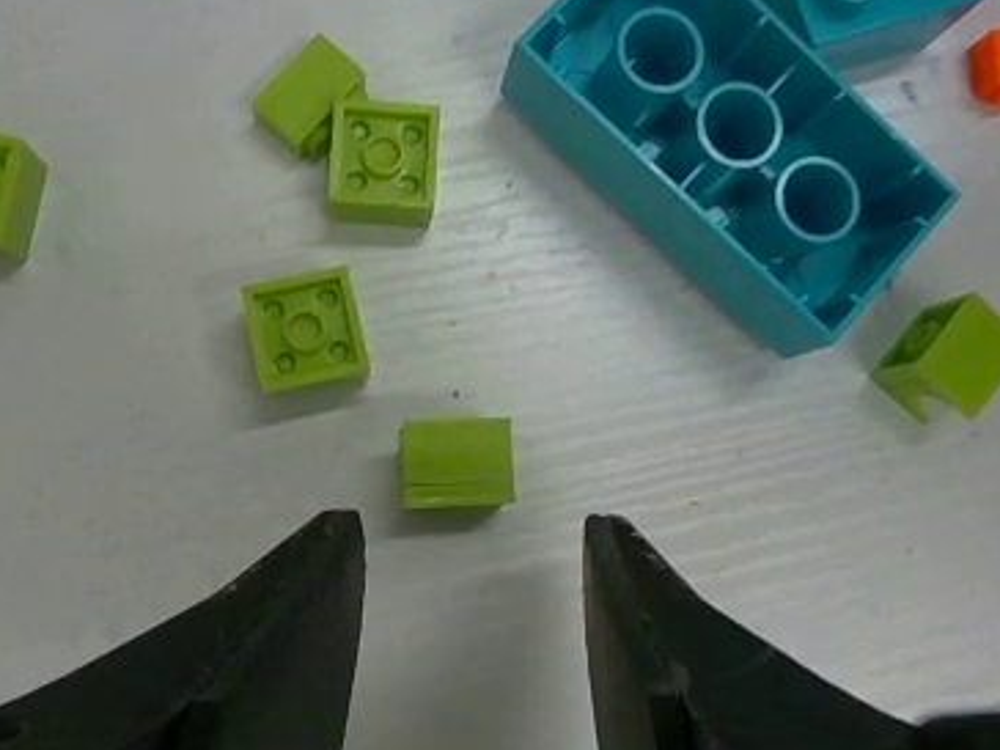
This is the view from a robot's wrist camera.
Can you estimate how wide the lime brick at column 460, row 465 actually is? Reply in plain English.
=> Approximately 1.6 centimeters.
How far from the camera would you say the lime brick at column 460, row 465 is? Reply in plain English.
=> Somewhere near 15.6 centimeters.
